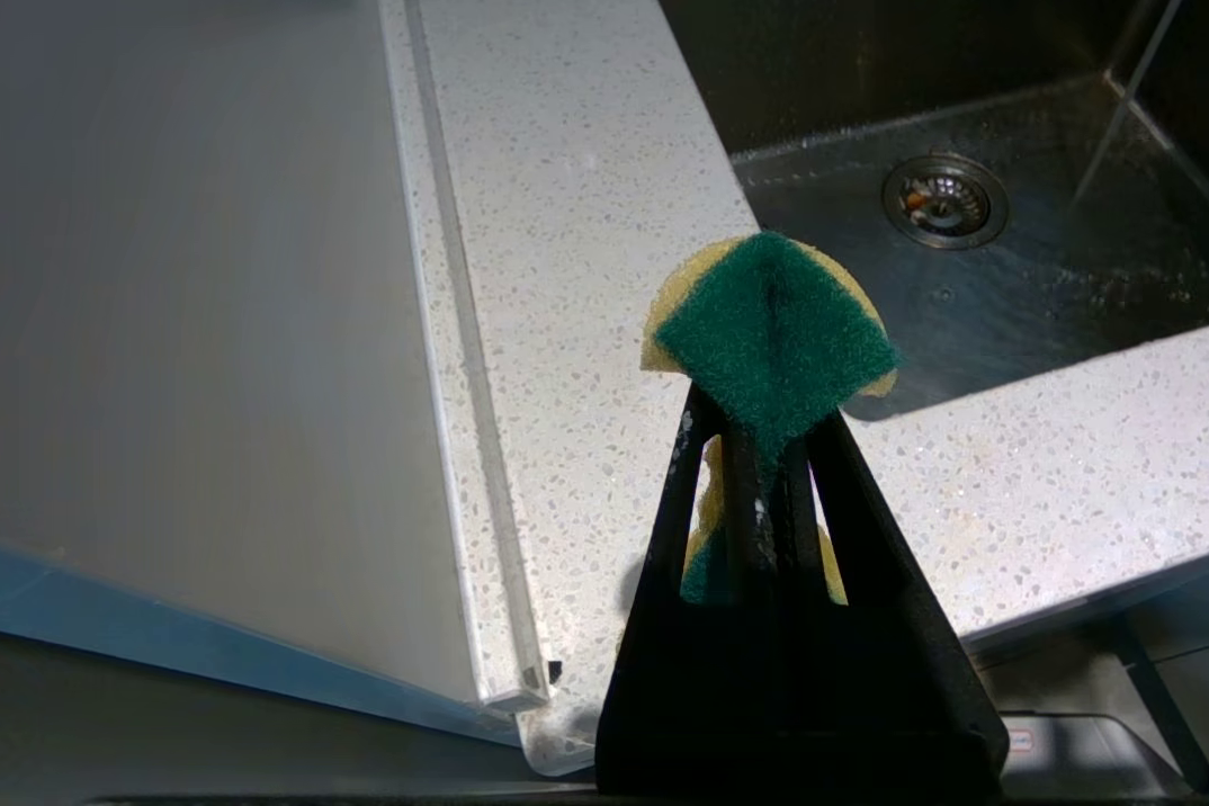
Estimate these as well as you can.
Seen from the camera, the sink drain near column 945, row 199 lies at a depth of 69.8 cm.
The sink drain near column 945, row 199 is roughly 11.8 cm across.
